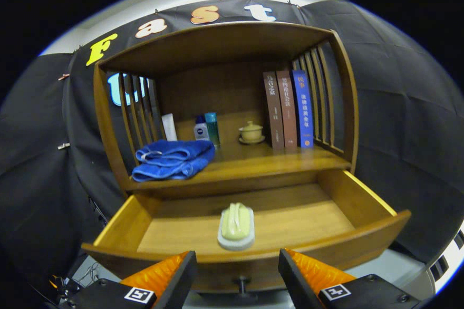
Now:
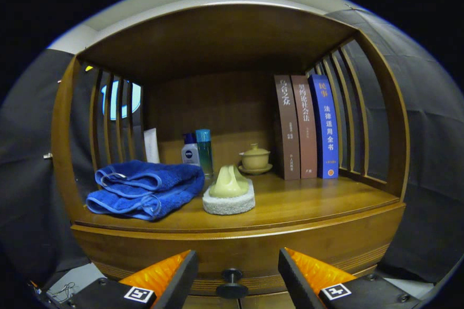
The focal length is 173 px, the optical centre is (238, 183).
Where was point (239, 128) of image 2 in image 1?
[237, 109]
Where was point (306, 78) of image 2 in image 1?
[288, 73]
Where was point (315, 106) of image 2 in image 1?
[294, 95]
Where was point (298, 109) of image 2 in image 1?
[281, 97]
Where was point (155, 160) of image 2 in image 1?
[174, 138]
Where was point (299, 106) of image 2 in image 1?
[282, 95]
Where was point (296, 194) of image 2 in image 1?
[282, 158]
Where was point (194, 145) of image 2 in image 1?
[204, 124]
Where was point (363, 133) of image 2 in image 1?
[330, 115]
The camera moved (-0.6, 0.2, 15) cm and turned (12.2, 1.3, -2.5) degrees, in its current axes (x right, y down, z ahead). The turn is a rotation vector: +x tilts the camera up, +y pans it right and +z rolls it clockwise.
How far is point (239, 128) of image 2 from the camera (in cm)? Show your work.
Same point in image 1: (237, 109)
Lens distortion: too large to triangulate
Depth by eye ≈ 48.7 cm
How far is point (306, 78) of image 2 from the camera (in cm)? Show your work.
Same point in image 1: (288, 73)
Lens distortion: too large to triangulate
Depth by eye ≈ 29.3 cm
